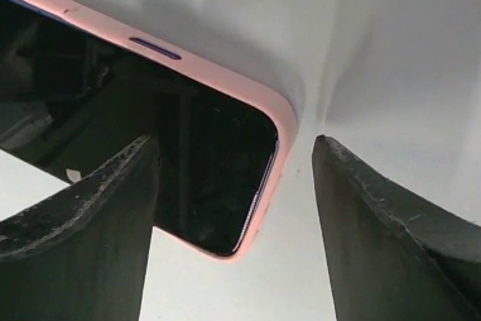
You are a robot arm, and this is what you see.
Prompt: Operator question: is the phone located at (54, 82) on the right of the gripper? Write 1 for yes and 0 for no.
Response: 0

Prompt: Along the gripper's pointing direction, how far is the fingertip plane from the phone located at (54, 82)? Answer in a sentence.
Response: Looking down the gripper's axis, the fingertips are behind the phone located at (54, 82) by 37 mm.

